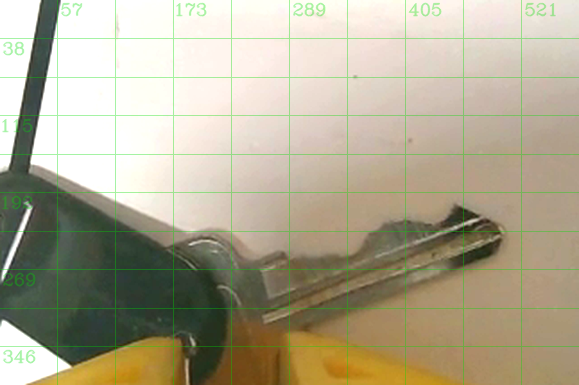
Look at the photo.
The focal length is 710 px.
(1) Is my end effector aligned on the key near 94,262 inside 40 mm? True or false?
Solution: true
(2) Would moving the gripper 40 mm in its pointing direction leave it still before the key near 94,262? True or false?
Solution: false
